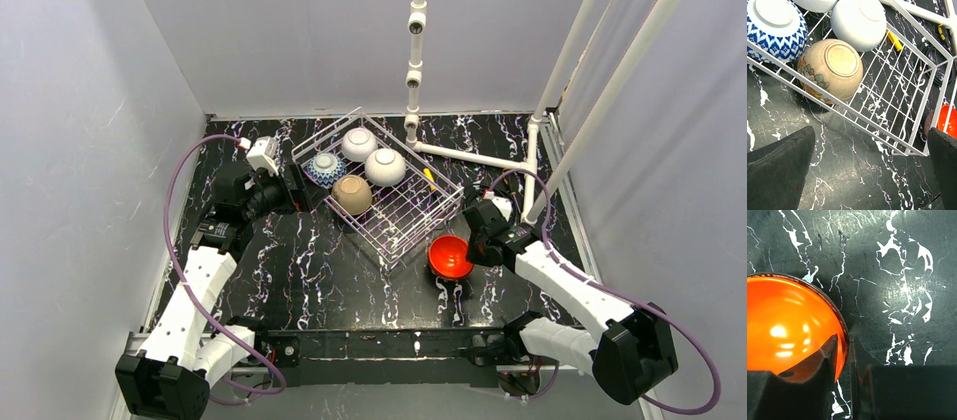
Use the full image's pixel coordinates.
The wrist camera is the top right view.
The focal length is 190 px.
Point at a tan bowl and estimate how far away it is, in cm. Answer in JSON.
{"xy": [831, 70], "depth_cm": 28.4}
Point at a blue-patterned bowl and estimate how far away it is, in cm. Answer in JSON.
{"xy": [768, 28], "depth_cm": 25.9}
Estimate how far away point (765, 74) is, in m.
0.334
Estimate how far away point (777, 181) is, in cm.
9.1
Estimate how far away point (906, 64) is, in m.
0.523
